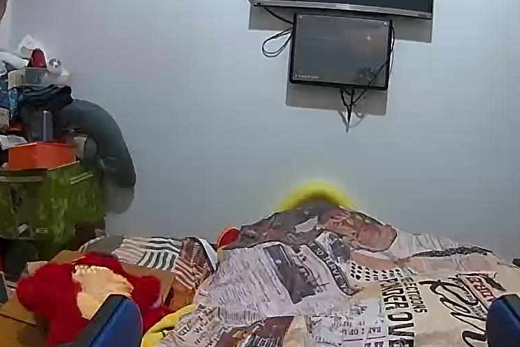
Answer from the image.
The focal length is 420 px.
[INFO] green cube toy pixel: Can't see any green cube toy
[INFO] pixel of the red plush toy: x=80, y=294
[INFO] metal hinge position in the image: No metal hinge visible
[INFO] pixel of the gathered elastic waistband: Not in this picture
